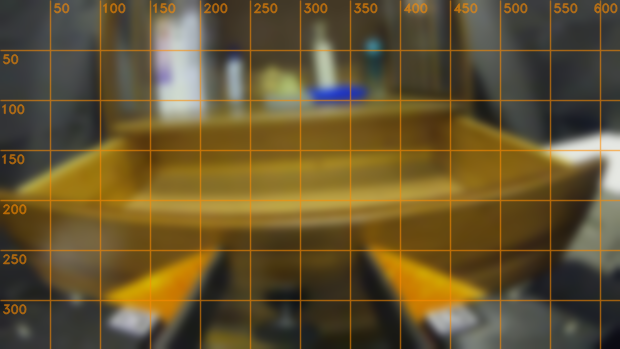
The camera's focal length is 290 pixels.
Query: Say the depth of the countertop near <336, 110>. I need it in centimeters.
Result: 38.7 centimeters.
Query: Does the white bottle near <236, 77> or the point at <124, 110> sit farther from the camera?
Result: The white bottle near <236, 77>.
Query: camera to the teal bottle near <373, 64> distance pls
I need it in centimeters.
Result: 59.6 centimeters.
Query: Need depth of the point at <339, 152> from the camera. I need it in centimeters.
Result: 47.9 centimeters.
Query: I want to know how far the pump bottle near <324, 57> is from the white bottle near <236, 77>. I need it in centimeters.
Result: 20.1 centimeters.
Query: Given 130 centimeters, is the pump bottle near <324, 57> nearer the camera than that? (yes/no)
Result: Yes.
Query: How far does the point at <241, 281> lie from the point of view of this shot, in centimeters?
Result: 15.8 centimeters.
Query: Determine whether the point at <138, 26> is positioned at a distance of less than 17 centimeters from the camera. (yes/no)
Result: No.
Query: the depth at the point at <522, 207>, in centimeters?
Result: 15.5 centimeters.
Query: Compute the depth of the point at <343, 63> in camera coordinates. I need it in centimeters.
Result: 67.8 centimeters.
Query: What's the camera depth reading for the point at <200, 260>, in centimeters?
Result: 13.4 centimeters.
